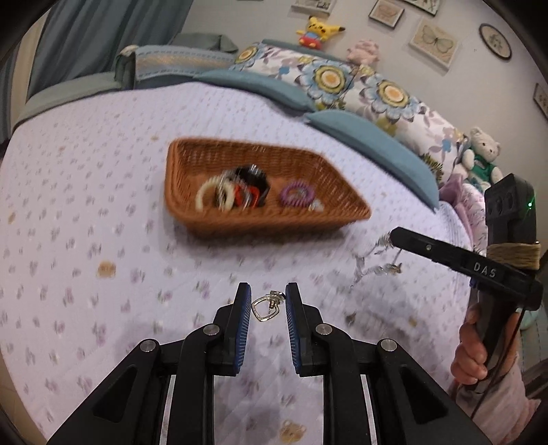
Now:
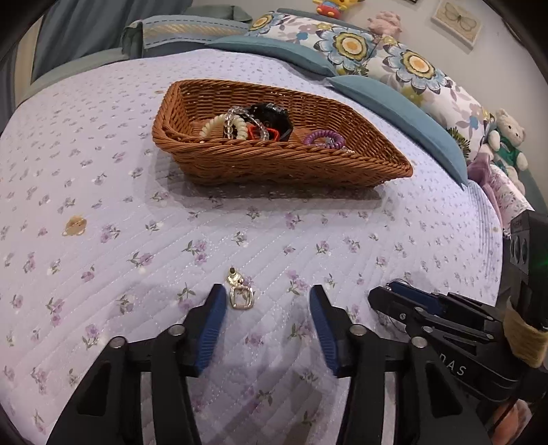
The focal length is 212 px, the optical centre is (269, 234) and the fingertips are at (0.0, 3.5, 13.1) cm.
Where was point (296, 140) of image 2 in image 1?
[272, 199]
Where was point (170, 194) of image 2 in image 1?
[178, 246]
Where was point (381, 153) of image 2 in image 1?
[345, 199]
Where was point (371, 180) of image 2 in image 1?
[335, 225]
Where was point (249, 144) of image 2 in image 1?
[237, 214]
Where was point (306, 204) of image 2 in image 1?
[280, 249]
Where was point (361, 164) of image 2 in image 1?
[323, 219]
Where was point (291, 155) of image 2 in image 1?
[268, 220]
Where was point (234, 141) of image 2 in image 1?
[226, 212]
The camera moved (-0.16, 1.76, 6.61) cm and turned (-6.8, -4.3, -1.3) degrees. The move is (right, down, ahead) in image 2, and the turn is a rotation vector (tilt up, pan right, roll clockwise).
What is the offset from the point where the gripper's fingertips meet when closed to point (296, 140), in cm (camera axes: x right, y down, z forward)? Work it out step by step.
In image 1: (272, 199)
Lens distortion: too large to triangulate
Depth ≈ 26.1 cm
Right of the camera ≈ 3.5 cm
Down from the camera ≈ -12.4 cm
From the fingertips = (right, down, depth) − fingertips = (3.5, -12.4, 26.1) − (0.0, 3.5, 13.1) = (3.5, -15.9, 13.0) cm
Between the fingers? no
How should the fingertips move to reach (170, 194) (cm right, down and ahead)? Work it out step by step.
In image 1: (178, 246)
Lens distortion: too large to triangulate
Depth ≈ 16.0 cm
Right of the camera ≈ -8.3 cm
Down from the camera ≈ -3.3 cm
From the fingertips = (right, down, depth) − fingertips = (-8.3, -3.3, 16.0) − (0.0, 3.5, 13.1) = (-8.3, -6.8, 2.9) cm
Between the fingers? no
